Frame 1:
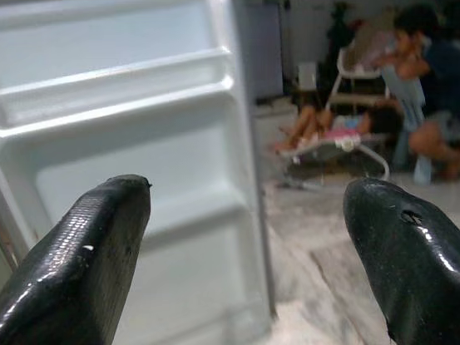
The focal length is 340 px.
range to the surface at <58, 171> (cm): 50.3
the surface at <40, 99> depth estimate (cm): 46.4
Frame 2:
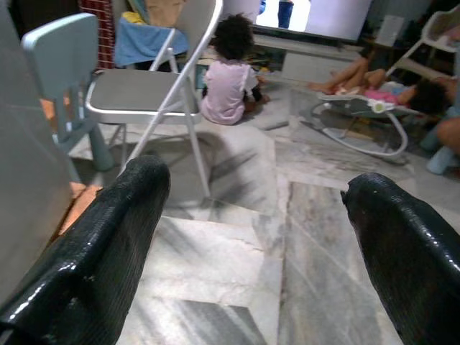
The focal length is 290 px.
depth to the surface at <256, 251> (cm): 101.5
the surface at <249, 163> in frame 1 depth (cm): 57.9
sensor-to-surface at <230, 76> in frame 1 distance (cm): 53.6
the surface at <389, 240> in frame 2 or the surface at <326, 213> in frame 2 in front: surface at <389, 240> in frame 2
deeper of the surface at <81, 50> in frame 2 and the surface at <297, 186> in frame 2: surface at <297, 186> in frame 2
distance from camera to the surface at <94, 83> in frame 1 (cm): 47.7
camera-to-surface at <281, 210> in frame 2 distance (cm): 117.3
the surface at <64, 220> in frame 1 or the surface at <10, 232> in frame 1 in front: surface at <64, 220> in frame 1
